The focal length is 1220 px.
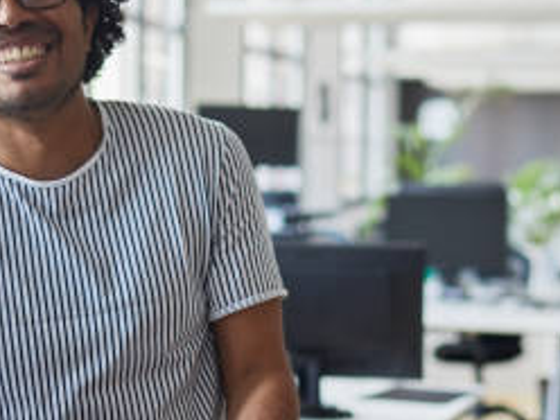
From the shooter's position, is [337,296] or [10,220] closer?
[10,220]

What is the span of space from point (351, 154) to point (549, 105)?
263 centimetres

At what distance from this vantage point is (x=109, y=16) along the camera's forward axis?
1887 mm

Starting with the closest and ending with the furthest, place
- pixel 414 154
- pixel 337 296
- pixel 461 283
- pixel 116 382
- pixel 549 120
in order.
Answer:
pixel 116 382 < pixel 337 296 < pixel 461 283 < pixel 414 154 < pixel 549 120

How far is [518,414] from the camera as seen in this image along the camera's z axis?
6.27m

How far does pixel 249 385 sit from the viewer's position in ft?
5.49

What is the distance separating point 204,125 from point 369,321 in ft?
5.34

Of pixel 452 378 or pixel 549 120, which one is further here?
pixel 549 120

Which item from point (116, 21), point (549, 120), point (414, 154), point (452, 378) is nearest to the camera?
point (116, 21)

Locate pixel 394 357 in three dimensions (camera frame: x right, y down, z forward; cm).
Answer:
(31, 40, 329)

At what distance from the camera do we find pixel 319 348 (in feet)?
10.8

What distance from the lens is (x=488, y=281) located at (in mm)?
6602

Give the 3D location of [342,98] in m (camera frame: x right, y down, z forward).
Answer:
(0.64, -1.15, 12.64)

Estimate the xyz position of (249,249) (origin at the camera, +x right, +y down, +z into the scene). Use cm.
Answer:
(-4, 5, 168)

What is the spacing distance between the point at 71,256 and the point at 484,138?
13.4 metres

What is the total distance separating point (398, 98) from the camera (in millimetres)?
14973

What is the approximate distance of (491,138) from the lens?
47.9 feet

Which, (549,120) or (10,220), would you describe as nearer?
(10,220)

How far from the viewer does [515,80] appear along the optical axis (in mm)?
13018

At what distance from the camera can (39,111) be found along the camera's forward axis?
1624 mm

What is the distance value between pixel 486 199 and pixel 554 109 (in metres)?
8.97

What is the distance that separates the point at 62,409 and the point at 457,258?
435cm

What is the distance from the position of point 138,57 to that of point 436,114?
7.22 m
